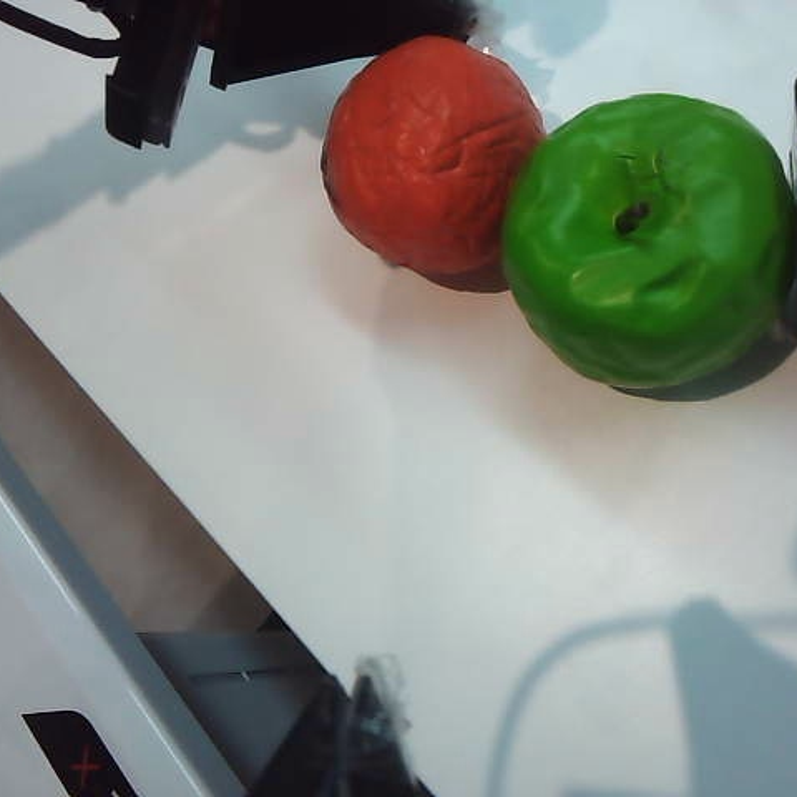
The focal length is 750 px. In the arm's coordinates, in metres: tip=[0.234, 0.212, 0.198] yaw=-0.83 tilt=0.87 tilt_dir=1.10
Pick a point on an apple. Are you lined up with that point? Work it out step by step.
Apple: pixel (651, 228)
Going straight down, the gripper lands at: (599, 629)
Offset right in the image ≈ 0.031 m
Offset up in the image ≈ 0.099 m
Image right, in the arm's axes = (cos(yaw), sin(yaw)) = (cos(-0.83), sin(-0.83)) = (0.675, -0.738)
Image up, in the arm's axes = (-sin(yaw), cos(yaw)) = (0.738, 0.675)
Move = offset right · image right + offset up · image up = 0.031 · (0.675, -0.738) + 0.099 · (0.738, 0.675) = (0.094, 0.044) m
Goal = tip + move = (0.234, 0.212) + (0.094, 0.044) = (0.328, 0.256) m
Length of the move = √(0.094² + 0.044²) = 0.104 m
Lined up (within 0.02 m)? 0.104 ≥ 0.02, so no
